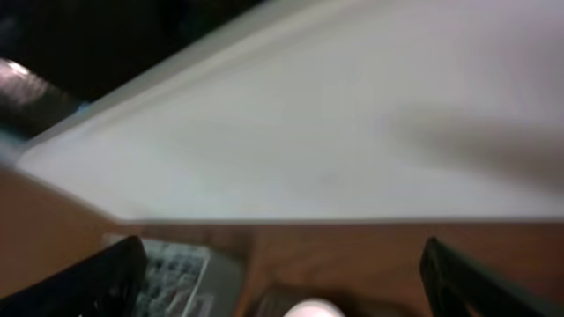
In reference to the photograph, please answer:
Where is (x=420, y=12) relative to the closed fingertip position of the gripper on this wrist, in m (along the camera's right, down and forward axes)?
(0.104, -0.141, 0.112)

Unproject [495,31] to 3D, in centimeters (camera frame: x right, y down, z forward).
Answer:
(15.5, -9.0, 20.3)

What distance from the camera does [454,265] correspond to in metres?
0.078

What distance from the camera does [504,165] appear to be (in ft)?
0.997

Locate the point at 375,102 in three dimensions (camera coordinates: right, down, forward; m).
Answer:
(0.096, -0.055, 0.285)

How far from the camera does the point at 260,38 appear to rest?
0.869 ft

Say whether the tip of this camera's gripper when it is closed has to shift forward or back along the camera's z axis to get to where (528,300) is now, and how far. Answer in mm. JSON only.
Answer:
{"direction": "back", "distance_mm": 36}

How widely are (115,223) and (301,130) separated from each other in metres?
0.931

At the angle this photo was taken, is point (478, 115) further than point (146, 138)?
No

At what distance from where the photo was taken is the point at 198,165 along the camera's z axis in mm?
506

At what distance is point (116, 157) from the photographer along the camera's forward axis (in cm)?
58.2

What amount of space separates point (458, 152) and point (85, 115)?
597 mm

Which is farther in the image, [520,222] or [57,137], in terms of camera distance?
[57,137]

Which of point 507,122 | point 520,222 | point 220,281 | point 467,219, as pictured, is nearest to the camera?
point 507,122

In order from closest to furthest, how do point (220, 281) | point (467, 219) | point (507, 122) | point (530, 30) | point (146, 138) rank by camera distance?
point (530, 30), point (507, 122), point (467, 219), point (146, 138), point (220, 281)

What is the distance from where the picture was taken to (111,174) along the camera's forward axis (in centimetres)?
67.9

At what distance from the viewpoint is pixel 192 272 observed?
0.614 metres

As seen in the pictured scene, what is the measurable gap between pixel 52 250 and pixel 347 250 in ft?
2.918

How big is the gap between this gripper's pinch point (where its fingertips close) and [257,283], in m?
0.498

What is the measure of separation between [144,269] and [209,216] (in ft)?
2.111

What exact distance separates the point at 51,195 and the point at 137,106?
702 millimetres

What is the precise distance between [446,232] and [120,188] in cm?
74.0

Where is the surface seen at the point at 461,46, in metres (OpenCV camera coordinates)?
(0.140, -0.086, 0.218)

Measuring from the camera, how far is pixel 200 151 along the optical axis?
46.4 cm

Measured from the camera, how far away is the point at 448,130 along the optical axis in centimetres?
28.8

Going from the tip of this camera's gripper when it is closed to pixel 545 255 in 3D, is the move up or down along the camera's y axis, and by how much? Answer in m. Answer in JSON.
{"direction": "down", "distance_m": 0.083}

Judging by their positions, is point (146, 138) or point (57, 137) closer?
point (146, 138)
